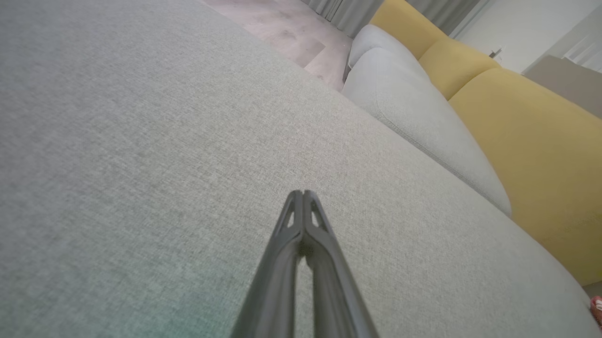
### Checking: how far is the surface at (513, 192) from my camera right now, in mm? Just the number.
744

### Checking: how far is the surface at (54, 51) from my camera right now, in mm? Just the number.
144

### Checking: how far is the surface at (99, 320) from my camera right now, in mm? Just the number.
87

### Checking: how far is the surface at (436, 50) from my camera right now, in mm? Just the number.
2056

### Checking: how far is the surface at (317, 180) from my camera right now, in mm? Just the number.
188

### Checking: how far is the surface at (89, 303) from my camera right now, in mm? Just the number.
87

